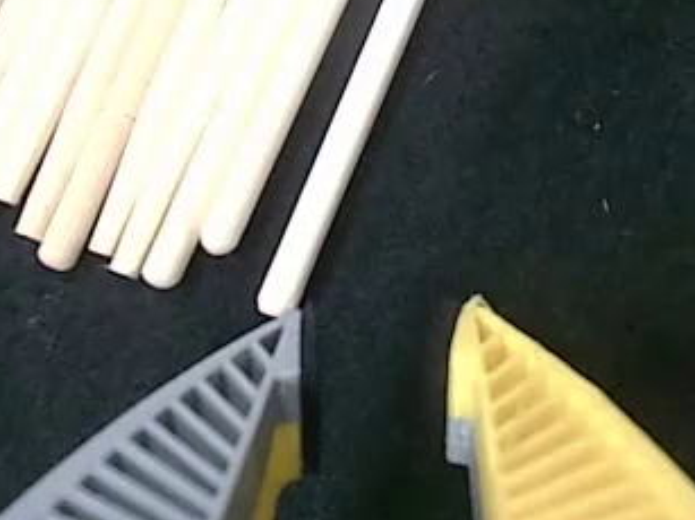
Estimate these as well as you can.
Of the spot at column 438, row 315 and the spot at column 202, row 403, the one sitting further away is the spot at column 438, row 315.
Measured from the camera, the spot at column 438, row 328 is 15 centimeters away.
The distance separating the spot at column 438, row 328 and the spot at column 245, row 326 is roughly 3 centimeters.
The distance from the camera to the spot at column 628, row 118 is 15 centimeters.
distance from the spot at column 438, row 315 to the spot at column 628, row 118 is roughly 4 centimeters
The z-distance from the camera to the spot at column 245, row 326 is 15 centimeters.
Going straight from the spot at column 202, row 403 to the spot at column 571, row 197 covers 6 centimeters.
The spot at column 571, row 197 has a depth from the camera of 15 centimeters.
